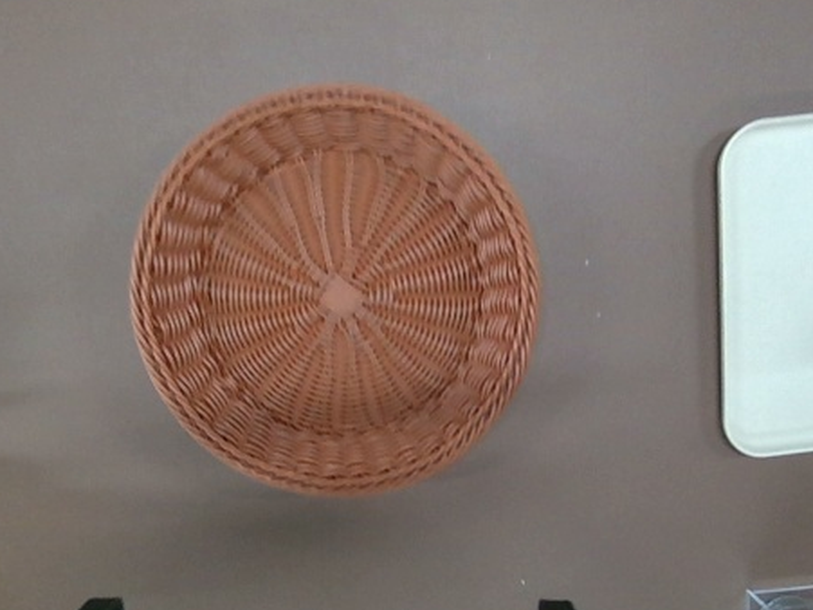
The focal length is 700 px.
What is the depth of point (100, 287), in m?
0.55
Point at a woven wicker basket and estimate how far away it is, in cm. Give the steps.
Pixel: (337, 282)
Endpoints: (132, 289), (538, 289)
Apparent size = 538 − 132 = 406 px
Actual size ≈ 28.9 cm
Depth = focal length × actual size ÷ apparent size = 700 × 28.9 ÷ 406 = 49.8 cm
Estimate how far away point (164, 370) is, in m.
0.51
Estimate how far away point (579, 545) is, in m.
0.60
